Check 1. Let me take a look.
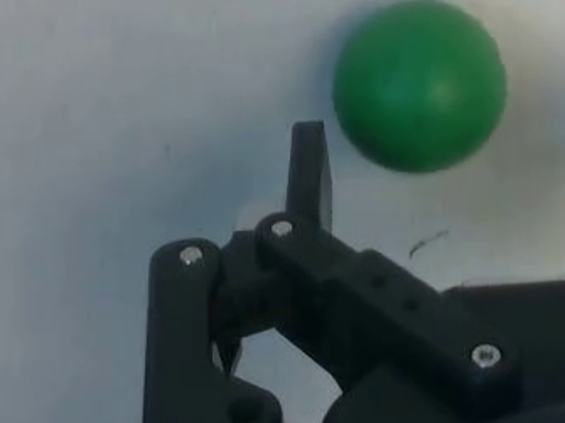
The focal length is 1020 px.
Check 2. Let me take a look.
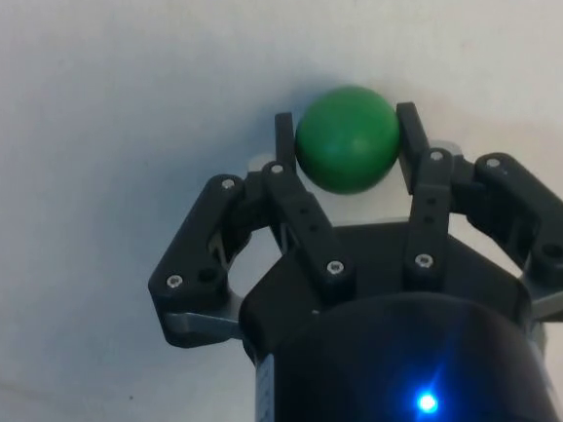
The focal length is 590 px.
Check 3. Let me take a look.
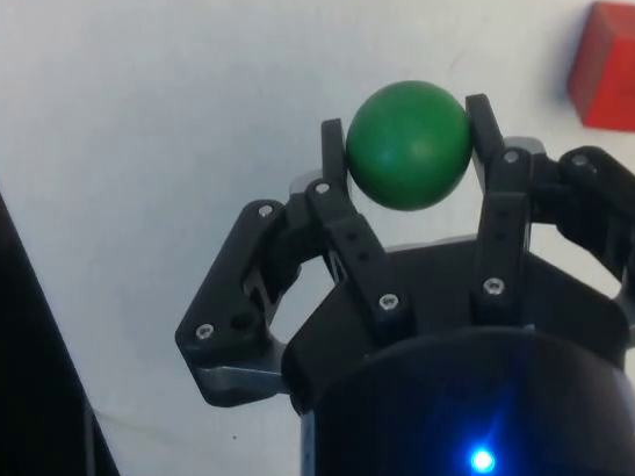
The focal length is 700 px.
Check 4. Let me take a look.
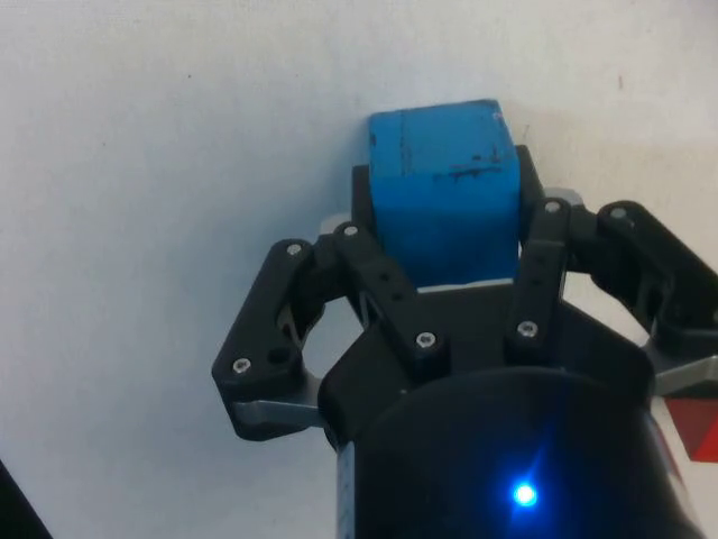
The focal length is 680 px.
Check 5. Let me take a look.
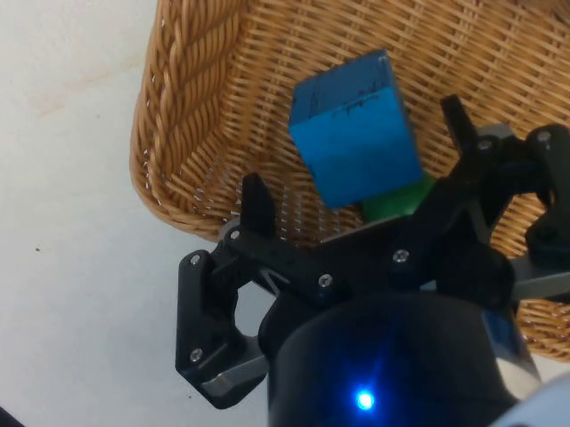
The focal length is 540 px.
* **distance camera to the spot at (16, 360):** 467mm
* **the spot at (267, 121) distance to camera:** 303mm
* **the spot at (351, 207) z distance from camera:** 314mm
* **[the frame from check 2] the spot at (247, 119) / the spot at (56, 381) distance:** 262mm
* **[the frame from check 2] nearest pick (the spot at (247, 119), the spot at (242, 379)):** The spot at (247, 119)
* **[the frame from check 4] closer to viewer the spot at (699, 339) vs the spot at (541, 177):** The spot at (699, 339)
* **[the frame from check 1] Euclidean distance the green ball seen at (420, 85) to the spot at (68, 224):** 138mm
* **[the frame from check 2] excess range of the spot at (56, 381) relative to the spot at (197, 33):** 169mm
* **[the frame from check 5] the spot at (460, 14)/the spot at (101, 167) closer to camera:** The spot at (460, 14)
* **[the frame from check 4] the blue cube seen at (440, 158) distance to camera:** 229mm
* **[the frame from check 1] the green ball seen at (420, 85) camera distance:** 243mm
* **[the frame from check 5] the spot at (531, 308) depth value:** 324mm
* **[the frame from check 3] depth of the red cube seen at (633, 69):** 344mm
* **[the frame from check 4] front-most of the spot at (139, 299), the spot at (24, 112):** The spot at (24, 112)
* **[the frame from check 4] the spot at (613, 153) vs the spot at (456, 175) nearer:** The spot at (456, 175)
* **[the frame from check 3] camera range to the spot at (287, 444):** 627mm
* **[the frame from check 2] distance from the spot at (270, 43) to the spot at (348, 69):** 36mm
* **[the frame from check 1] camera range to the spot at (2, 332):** 364mm
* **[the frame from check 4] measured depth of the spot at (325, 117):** 266mm
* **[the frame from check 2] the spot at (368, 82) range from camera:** 266mm
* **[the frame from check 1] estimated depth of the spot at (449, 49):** 244mm
